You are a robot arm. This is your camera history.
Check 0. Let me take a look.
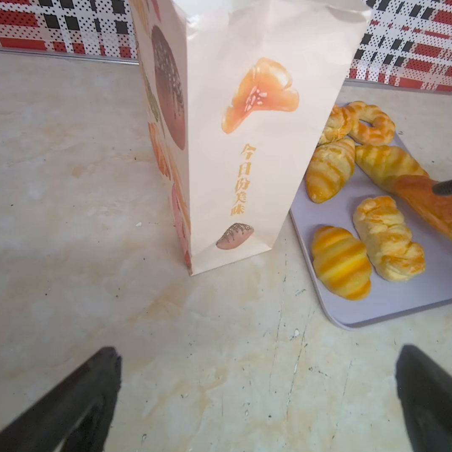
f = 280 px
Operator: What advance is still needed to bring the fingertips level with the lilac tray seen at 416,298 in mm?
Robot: approx. 216 millimeters
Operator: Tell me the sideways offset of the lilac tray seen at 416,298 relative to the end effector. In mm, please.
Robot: right: 210 millimeters
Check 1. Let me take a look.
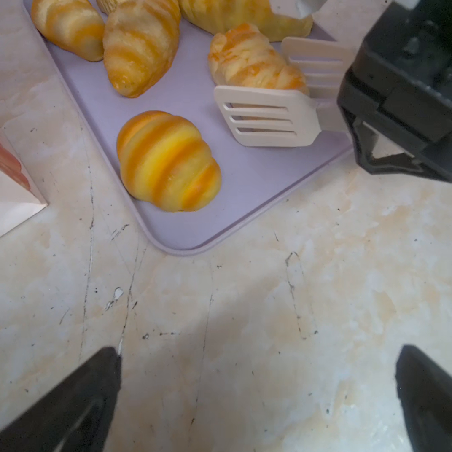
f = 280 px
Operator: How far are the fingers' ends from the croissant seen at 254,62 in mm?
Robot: approx. 201 millimeters
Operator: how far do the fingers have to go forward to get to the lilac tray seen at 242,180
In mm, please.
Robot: approx. 165 millimeters
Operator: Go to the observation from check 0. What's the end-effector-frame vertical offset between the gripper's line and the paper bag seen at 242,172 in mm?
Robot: up: 11 millimeters
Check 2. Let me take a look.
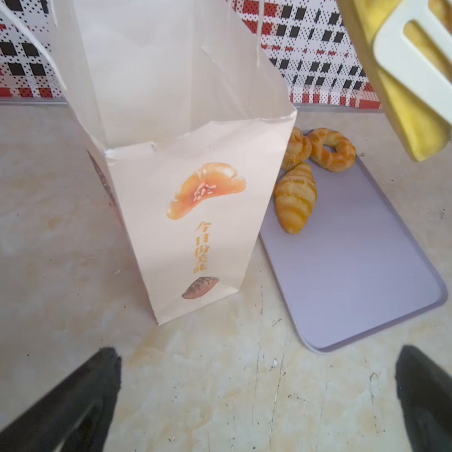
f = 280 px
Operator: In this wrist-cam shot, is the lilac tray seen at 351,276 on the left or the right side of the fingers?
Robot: right
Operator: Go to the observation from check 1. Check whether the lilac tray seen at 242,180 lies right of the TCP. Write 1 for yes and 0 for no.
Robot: 0
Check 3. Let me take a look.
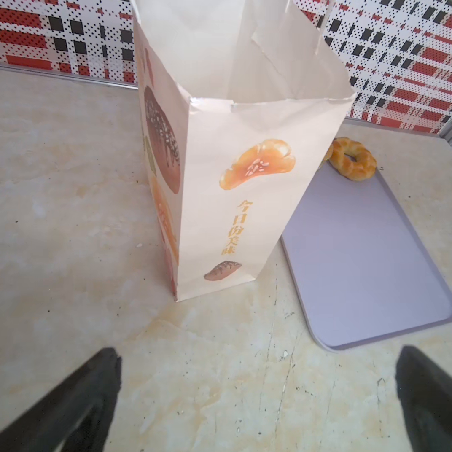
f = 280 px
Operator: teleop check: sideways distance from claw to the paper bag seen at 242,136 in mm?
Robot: left: 8 millimeters
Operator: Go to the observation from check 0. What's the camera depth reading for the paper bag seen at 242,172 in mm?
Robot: approx. 213 millimeters
